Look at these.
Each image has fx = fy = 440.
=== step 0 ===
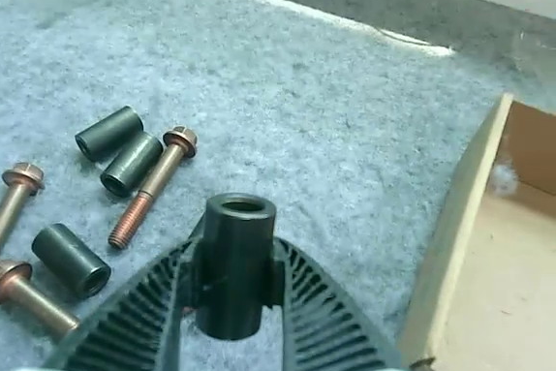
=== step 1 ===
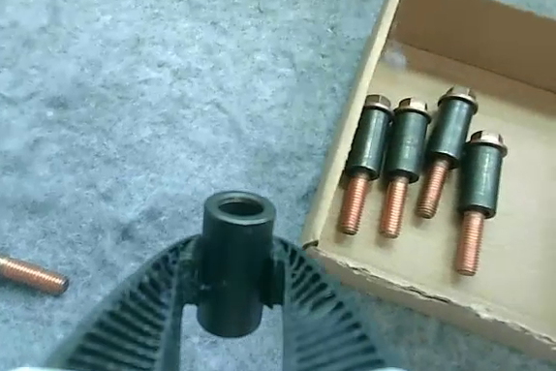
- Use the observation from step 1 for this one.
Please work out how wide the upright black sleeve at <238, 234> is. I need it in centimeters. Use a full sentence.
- Measured across, the upright black sleeve at <238, 234> comes to 1.9 cm.
